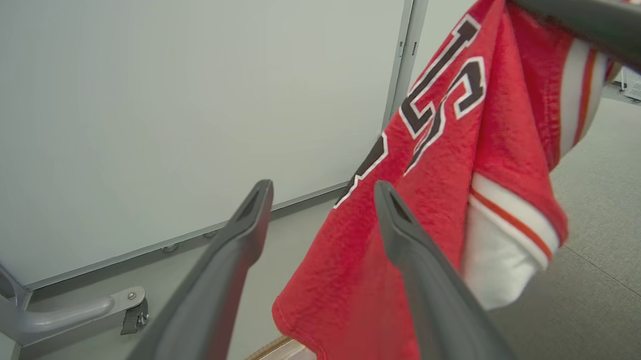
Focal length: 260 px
(1) Tell me how far into the scene the surface at x=502, y=14 sits, measured from the camera. [inches]
Solution: 4.6 inches
(2) Tell me the distance between the surface at x=175, y=235 and the surface at x=168, y=210. [inches]
Solution: 3.3 inches
(3) How far does the surface at x=175, y=235 lie from the point of view of this shot? [inches]
Solution: 24.8 inches
(4) Do you think the surface at x=348, y=258 or the surface at x=584, y=58 is closer to the camera?
Solution: The surface at x=584, y=58
(5) From this vantage point, how far off is the surface at x=168, y=210? [inches]
Solution: 23.0 inches
(6) The surface at x=493, y=129 and the surface at x=247, y=101: which one is nearer to the camera?
Solution: The surface at x=493, y=129
